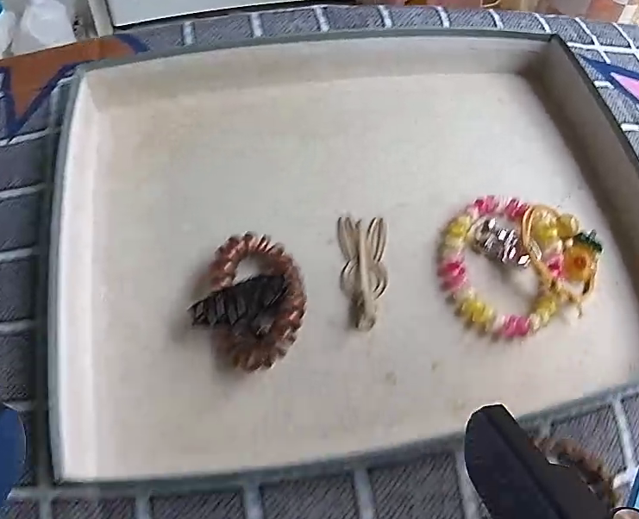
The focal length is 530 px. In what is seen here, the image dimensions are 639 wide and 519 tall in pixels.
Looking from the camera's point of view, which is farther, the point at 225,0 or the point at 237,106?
the point at 225,0

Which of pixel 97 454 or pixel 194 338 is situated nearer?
pixel 97 454

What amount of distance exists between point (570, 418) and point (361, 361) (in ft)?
0.34

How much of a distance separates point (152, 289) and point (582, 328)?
20.5 centimetres

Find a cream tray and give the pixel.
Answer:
[308,96]

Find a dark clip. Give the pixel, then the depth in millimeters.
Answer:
[252, 302], 207 millimeters

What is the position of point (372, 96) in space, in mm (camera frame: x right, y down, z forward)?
(32, -92, 294)

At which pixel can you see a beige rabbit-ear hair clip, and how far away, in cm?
[361,269], 23.8 cm

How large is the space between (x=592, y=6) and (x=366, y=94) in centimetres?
67.0

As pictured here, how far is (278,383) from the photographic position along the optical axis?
8.43 inches

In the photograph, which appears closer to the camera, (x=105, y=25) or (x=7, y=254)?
(x=7, y=254)

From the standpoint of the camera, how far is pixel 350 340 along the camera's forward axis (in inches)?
8.84

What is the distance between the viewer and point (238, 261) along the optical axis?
222 mm

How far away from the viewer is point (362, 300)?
0.23 metres

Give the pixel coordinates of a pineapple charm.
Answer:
(579, 260)

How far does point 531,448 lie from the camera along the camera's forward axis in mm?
92

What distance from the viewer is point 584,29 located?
14.04 inches

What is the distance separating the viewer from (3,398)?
200 mm

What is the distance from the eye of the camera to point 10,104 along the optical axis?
0.28 meters

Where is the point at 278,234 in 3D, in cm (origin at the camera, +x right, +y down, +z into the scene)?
(-1.9, -1.1, 24.6)

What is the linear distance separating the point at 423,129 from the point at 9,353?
0.24 m

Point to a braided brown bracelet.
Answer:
[579, 463]
